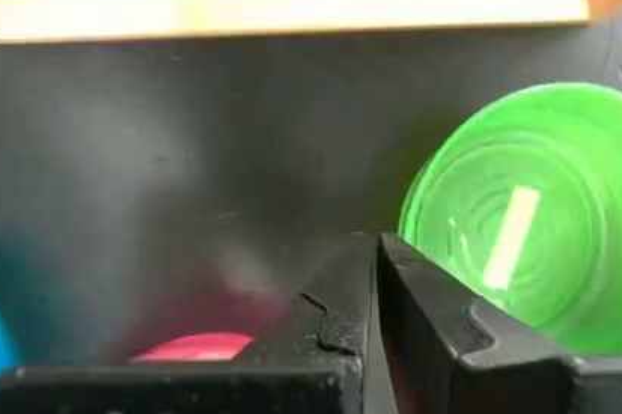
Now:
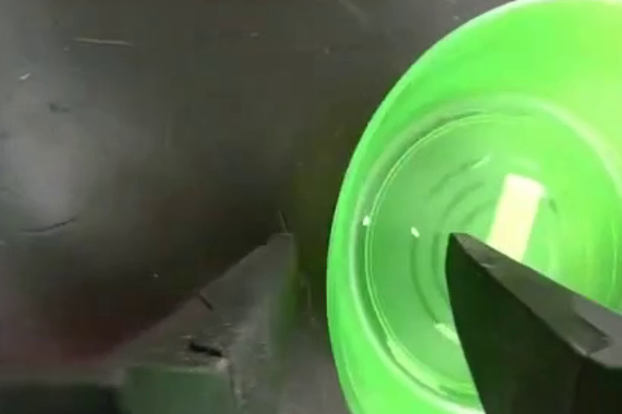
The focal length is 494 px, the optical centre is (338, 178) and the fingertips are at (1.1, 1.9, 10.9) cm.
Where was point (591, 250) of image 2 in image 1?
[573, 237]
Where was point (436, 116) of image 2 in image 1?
[475, 144]
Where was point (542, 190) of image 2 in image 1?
[540, 196]
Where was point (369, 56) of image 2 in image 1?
[427, 101]
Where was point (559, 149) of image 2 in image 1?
[555, 173]
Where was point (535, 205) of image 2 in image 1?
[535, 206]
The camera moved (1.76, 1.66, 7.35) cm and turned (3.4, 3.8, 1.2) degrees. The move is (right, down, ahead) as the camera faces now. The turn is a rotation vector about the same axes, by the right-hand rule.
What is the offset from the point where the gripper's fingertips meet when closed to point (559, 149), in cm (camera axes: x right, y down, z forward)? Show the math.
Same point in image 1: (555, 173)
Lens distortion: small
With the camera's turn undone = (555, 173) rotated by (-3.4, -3.8, -1.2) degrees = (517, 198)
Shift in y = 198 - 149 = 49 px
Pixels from centre = 198 - 178 = 20 px
Depth = (focal length * move down - pixels from centre * move ahead) / shift = (494 * 1.66 - 20 * 7.35) / 49 = (820.04 - 147) / 49 = 673.04 / 49 = 13.7 cm
Right of the camera = (x - centre x) * depth / focal length = (559 - 338) * 13.7 / 494 = 6.1 cm
Down from the camera = (y - centre y) * depth / focal length = (149 - 178) * 13.7 / 494 = -0.8 cm
Offset = (right, down, depth) - fingertips = (6.1, -0.8, 13.7) - (1.1, 1.9, 10.9) = (5.0, -2.7, 2.8) cm
Between the fingers? no
